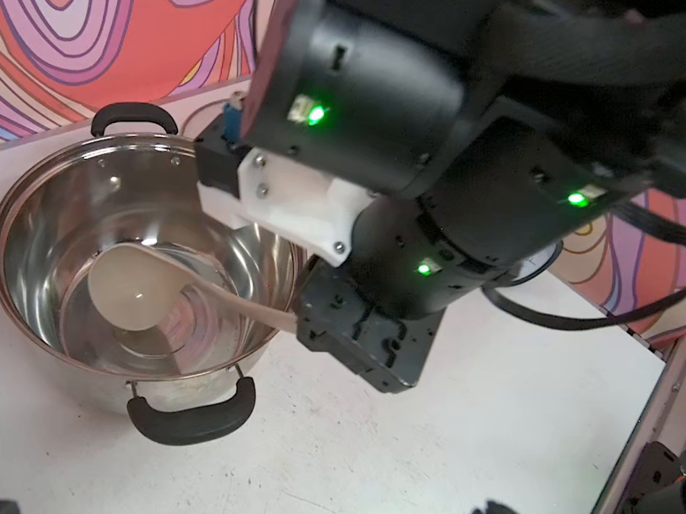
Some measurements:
From this vantage point, how far off is the point at column 227, row 20? In meters, please. A rough figure will do. Digits only.
0.75

From this vantage point, how far off is the point at column 680, row 51? In meters, please. A rough figure will do. Digits only.
0.12

From this vantage point, how far off is the point at column 545, row 221? In meters, please. A rough figure will do. Digits only.
0.17

From this vantage point, how far off is the point at column 602, row 352? In meters, please. A rough figure will do. Digits only.
0.64

From this vantage point, how far off is the point at column 426, row 205? In meters, please. A rough figure will do. Digits only.
0.19

